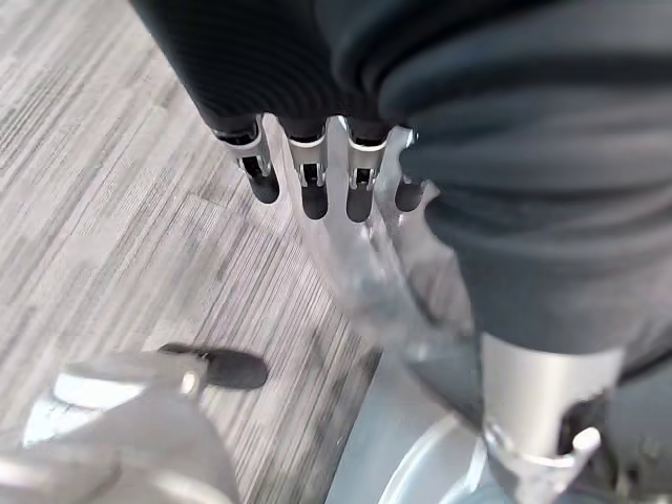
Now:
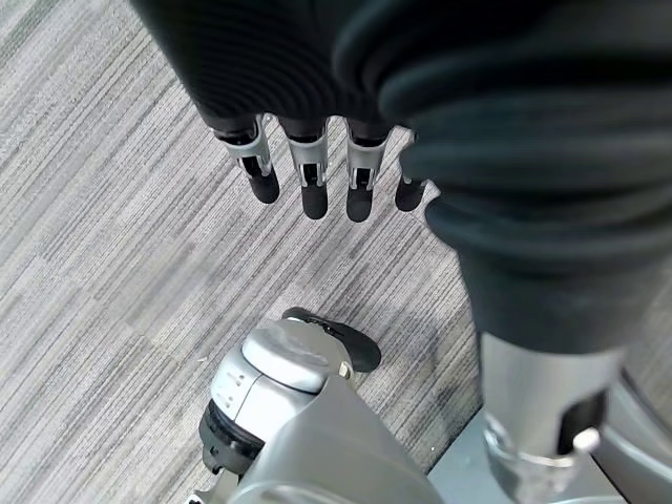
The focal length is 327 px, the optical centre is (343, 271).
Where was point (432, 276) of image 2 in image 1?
[300, 281]
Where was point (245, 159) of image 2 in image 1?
on the gripper
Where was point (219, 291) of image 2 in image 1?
[75, 350]
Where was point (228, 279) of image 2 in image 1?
[82, 335]
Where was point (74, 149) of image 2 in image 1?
out of view
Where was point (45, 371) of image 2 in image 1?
out of view
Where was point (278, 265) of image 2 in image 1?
[139, 306]
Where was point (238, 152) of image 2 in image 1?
on the gripper
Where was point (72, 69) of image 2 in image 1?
out of view
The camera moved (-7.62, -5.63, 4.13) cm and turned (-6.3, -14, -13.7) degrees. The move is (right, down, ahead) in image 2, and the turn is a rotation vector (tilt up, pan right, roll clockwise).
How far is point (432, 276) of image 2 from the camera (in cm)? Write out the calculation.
Same point in image 1: (300, 281)
Lens distortion: small
Without the rotation = (300, 281) rotated by (6.3, 14, 13.7) degrees = (383, 244)
Disparity in x = 383 - 432 = -49 px
Pixels from centre = 383 - 343 = 40 px
Depth = (focal length * move right - pixels from centre * move ahead) / disparity = (327 * (-7.62) - 40 * 4.13) / (-49) = (-2491.74 - 165.2) / (-49) = -2656.94 / (-49) = 54.2 cm
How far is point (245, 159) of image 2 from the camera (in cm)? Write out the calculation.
Same point in image 1: it moves with the camera, so can't triangulate
Estimated depth ≈ 14.2 cm
